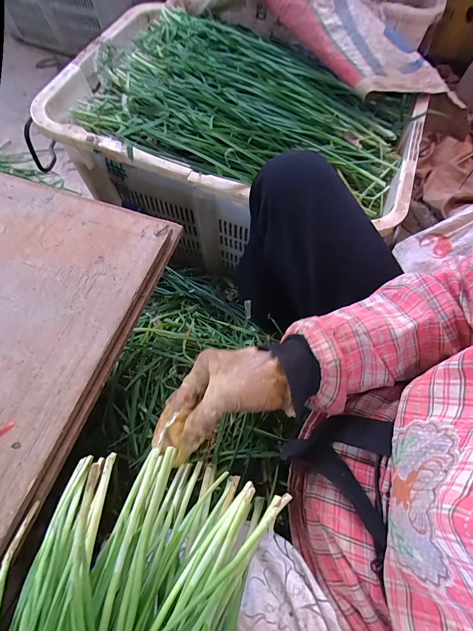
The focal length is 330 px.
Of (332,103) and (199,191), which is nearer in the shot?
(199,191)

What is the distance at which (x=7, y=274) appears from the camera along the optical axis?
413mm

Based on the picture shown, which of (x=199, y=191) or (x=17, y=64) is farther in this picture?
(x=17, y=64)

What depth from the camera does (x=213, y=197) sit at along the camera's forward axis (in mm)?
562

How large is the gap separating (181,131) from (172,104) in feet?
0.196

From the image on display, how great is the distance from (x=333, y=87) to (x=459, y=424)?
2.173 feet

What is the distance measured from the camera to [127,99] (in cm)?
59.9

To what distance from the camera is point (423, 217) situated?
37.82 inches

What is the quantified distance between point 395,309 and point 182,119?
0.497 m

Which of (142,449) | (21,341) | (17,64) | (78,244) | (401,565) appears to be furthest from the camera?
(17,64)

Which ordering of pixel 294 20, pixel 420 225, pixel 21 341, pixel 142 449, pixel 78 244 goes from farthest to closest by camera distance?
pixel 420 225, pixel 294 20, pixel 142 449, pixel 78 244, pixel 21 341

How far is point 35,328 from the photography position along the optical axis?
1.255 feet

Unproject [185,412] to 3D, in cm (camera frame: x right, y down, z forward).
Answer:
(-4.3, 8.3, 27.6)

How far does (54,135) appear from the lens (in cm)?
57.6

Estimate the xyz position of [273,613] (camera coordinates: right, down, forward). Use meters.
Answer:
(0.033, 0.262, 0.277)

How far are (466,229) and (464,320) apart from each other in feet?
1.521

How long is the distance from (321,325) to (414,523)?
0.523 feet

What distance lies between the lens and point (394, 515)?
22.7 centimetres

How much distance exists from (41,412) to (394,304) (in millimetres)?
375

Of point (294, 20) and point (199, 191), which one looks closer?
point (199, 191)

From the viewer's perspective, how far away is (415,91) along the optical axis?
624mm

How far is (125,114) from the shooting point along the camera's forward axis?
600 mm

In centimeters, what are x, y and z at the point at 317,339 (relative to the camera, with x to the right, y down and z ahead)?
(7.1, 2.1, 28.2)
